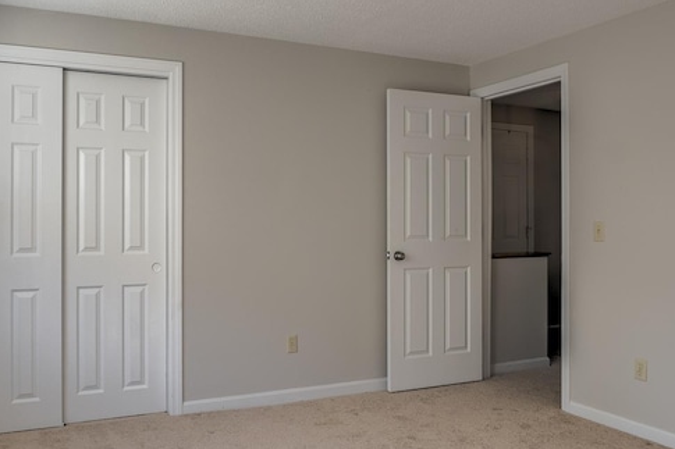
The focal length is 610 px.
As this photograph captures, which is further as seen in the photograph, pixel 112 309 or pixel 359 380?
pixel 359 380

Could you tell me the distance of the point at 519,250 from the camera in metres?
5.53

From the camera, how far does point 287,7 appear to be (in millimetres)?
3190

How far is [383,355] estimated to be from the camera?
4112 mm

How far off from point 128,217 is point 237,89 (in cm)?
100

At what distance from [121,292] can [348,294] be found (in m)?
1.42

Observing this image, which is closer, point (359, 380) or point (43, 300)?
point (43, 300)

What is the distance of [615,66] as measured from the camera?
135 inches

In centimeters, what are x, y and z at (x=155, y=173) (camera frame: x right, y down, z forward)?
(-106, -30, 350)

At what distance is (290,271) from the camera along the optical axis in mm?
3809

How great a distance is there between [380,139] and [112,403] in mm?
2336

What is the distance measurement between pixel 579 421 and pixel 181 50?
310 cm

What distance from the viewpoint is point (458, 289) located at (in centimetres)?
425

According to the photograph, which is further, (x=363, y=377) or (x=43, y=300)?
(x=363, y=377)

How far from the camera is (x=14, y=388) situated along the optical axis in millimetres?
3154

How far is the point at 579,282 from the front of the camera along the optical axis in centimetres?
364

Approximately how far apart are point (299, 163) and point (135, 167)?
1.00m

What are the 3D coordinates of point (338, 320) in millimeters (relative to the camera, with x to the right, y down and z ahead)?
(6, 622, 3968)

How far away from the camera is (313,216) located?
3886 millimetres

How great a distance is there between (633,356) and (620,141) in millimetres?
1163

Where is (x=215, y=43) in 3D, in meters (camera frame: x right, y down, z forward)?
(-0.73, -1.08, 3.58)
